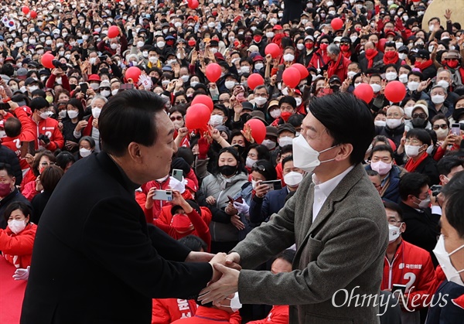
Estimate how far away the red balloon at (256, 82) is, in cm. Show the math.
Opposite edges: (247, 85), (262, 77)
True size: about 31.9 cm
Size in pixels = sqrt((262 - 247)^2 + (85 - 77)^2) = 17 px
Focal length: about 540 px
Distance = focal length * true size / size in pixels = 540 * 31.9 / 17 = 1013.3 cm
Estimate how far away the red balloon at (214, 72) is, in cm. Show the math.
Opposite edges: (213, 62), (213, 82)
True size: about 37.7 cm
Size in pixels = 82 - 62 = 20 px
Distance = focal length * true size / size in pixels = 540 * 37.7 / 20 = 1017.9 cm
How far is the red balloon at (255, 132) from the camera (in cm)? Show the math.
Opposite edges: (249, 120), (262, 143)
True size: about 34.1 cm
Size in pixels = sqrt((262 - 249)^2 + (143 - 120)^2) = 26 px
Distance = focal length * true size / size in pixels = 540 * 34.1 / 26 = 708.2 cm
